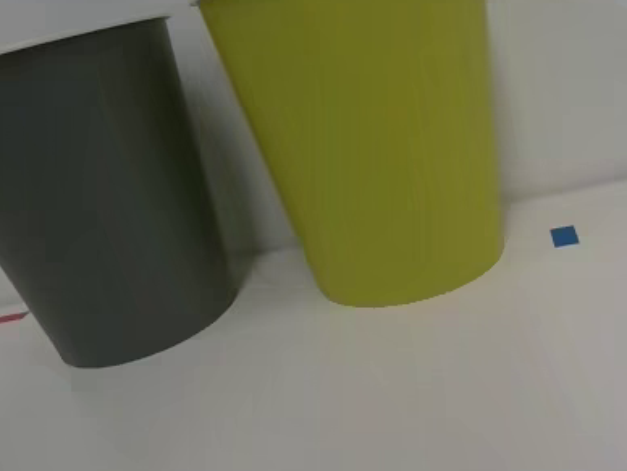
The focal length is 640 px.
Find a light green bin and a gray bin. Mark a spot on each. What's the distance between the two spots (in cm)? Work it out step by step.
Light green bin: at (372, 120), depth ≈ 40.5 cm
Gray bin: at (109, 199), depth ≈ 44.0 cm
Difference in the image plane ≈ 18.9 cm
Depth difference = 44.0 − 40.5 = 3.5 cm
Straight-line distance = √(difference in the image plane² + depth difference²) = √(18.9² + 3.5²) = 19.2 cm
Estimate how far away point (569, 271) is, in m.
0.452
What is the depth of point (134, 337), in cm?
49.0
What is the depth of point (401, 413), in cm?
35.0
